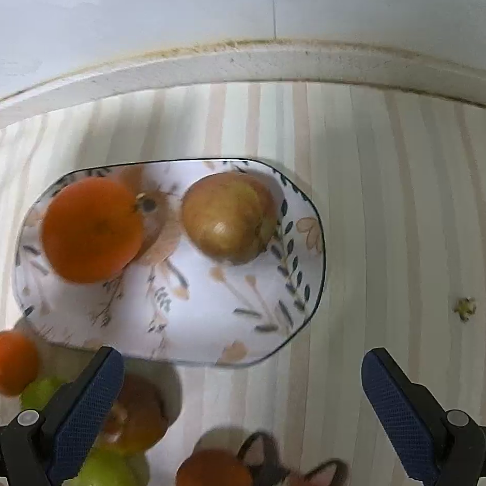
To centre the orange at (x=92, y=223) in the photo, should the camera be panned left or right? Answer in JSON. Answer: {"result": "left"}
Suppose a light puff of air blows the orange at (x=92, y=223) slightly toward the camera's left. Do the orange at (x=92, y=223) and the brownish fruit at (x=227, y=211) end up further apart or closer together? Answer in JSON. Answer: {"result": "further apart"}
